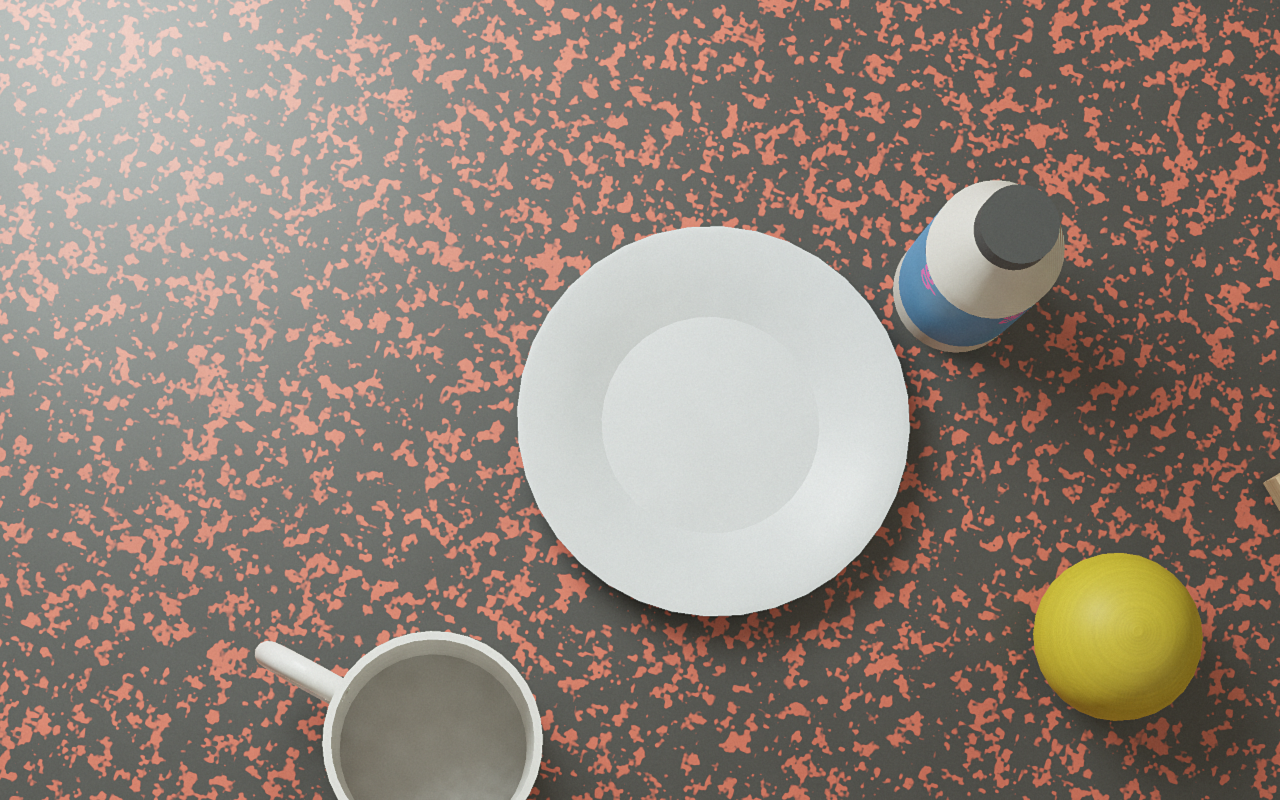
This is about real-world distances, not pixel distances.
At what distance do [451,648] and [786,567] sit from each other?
0.14 metres

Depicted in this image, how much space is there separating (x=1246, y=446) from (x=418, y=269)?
1.154 ft

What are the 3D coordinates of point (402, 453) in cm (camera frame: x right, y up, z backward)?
(-9.7, -2.2, -114.7)

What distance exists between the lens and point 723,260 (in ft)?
3.78

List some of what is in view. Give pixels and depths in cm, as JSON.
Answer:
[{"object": "bottle", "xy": [979, 265], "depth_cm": 106.0}, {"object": "ball", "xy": [1117, 637], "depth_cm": 109.0}]

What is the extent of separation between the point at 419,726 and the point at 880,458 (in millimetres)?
215

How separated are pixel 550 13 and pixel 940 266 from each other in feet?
0.70

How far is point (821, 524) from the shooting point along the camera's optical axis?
1143 millimetres

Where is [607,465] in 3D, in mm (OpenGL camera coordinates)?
(-13, -27, -1147)

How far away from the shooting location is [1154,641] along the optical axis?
3.577ft

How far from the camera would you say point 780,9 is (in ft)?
3.89

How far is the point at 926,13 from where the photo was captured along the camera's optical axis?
46.87 inches

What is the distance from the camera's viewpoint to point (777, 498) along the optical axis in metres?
1.15

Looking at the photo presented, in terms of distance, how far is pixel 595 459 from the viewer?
3.758ft

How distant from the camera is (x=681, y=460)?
1150 millimetres
